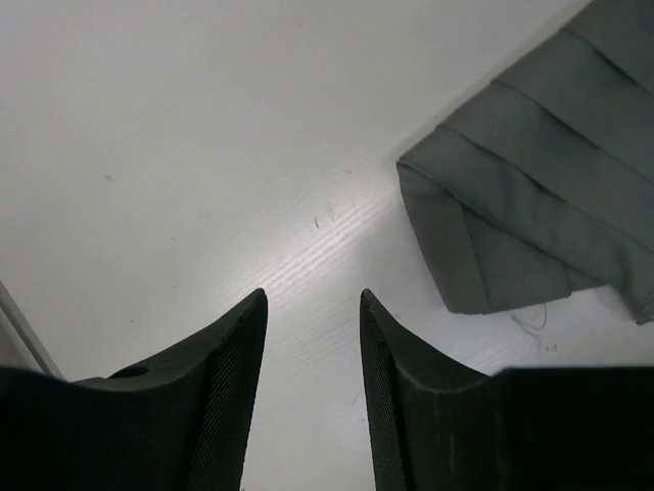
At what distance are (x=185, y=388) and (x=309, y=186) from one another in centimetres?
27.4

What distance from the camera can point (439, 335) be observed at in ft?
1.063

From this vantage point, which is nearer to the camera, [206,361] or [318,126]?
[206,361]

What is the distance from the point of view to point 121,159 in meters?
0.352

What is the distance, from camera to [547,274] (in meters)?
0.298

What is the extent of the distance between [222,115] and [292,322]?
18.5cm

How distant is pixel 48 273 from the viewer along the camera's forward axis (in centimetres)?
37.2

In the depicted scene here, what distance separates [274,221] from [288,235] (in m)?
0.017

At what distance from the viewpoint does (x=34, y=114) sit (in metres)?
0.362

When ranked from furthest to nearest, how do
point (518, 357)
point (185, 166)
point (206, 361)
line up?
point (185, 166), point (518, 357), point (206, 361)

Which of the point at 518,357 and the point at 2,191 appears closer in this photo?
the point at 518,357

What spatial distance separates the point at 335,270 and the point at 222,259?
9.9 cm

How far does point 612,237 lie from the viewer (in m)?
0.277

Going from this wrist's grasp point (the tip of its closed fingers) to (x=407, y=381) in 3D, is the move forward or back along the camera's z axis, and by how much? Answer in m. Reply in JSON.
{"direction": "back", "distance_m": 0.081}

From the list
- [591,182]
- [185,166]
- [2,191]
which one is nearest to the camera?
[591,182]

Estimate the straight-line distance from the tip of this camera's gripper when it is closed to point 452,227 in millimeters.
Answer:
186

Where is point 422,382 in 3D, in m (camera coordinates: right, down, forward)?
(0.016, 0.022, 0.067)

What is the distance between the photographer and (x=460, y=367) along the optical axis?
7.8 cm

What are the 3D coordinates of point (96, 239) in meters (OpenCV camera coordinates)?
(-0.209, -0.009, 0.362)

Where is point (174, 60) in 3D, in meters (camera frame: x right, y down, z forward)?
(-0.130, -0.160, 0.339)

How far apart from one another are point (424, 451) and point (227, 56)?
0.348 metres

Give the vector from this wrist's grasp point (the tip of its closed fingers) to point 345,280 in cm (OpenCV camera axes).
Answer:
(2.2, 0.9, 18.2)

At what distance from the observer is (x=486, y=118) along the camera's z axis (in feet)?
0.944

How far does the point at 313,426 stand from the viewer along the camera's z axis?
0.346 meters

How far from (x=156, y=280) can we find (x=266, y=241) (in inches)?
4.23

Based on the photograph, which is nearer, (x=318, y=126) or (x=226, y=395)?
(x=226, y=395)

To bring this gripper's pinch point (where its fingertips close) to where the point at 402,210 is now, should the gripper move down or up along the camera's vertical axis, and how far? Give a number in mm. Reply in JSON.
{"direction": "up", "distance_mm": 48}
